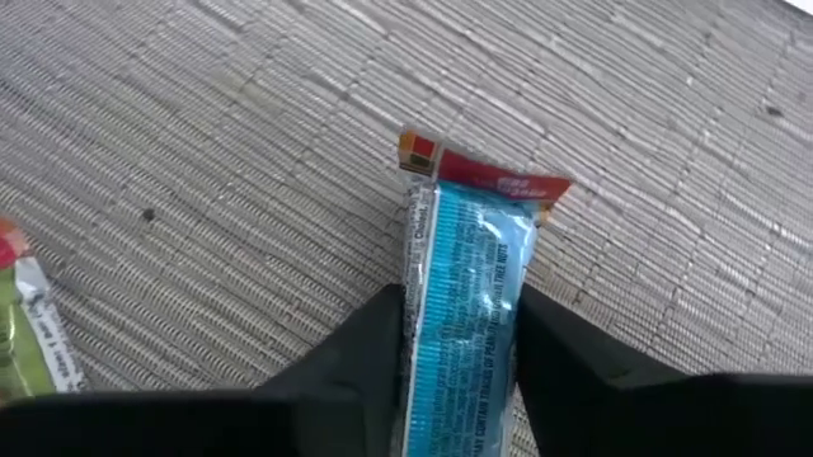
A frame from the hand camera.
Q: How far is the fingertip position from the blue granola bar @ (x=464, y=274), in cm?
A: 1.9 cm.
